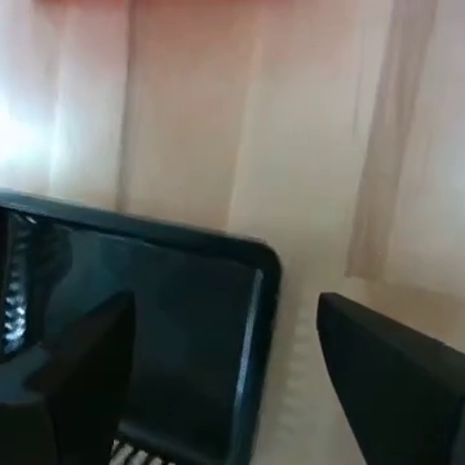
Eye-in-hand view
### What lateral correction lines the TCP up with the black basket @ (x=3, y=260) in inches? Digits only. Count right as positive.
-4.1

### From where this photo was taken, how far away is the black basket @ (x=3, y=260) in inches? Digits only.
8.2

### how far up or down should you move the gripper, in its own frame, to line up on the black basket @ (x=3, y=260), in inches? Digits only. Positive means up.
-1.0

